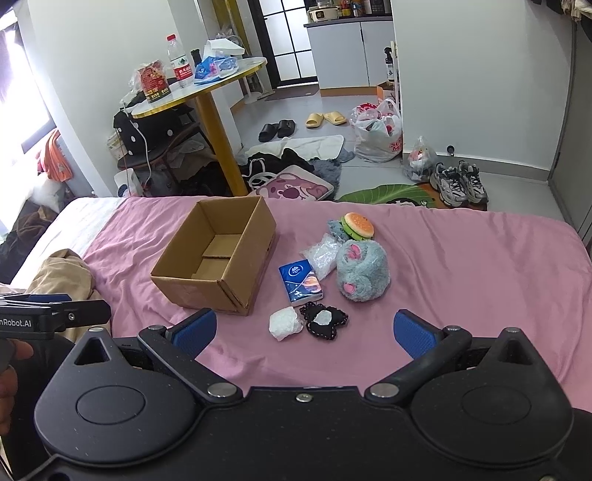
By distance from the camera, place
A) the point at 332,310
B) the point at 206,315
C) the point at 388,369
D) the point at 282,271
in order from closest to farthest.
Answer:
the point at 206,315 → the point at 388,369 → the point at 332,310 → the point at 282,271

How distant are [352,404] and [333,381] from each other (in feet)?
0.987

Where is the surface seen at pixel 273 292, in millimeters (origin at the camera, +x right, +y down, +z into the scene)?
(-51, 77, 440)

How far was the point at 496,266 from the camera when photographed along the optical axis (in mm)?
371

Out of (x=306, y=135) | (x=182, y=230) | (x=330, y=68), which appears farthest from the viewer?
(x=330, y=68)

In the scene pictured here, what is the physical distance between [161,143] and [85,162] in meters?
0.573

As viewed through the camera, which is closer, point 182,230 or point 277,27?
point 182,230

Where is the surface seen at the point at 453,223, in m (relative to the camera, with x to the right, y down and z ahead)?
(0.277, -0.040, 0.458)

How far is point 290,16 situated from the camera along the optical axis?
2.175 meters

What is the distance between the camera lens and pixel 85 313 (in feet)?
0.466

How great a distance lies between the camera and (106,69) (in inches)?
40.95

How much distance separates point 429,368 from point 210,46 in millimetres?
977

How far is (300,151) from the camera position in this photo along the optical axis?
1658mm

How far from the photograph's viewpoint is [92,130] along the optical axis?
3.672 ft

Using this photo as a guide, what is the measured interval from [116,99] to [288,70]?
2121mm

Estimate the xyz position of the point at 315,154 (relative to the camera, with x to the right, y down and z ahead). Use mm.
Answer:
(64, -539, 1591)

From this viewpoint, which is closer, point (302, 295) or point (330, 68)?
point (302, 295)

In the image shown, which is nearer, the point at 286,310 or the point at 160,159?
the point at 286,310

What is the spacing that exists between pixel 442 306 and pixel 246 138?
2011mm

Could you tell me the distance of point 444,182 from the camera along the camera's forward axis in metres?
1.103

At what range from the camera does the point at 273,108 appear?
242.3 cm

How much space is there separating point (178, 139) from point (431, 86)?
1.294 metres

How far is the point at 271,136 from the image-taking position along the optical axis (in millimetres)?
1894
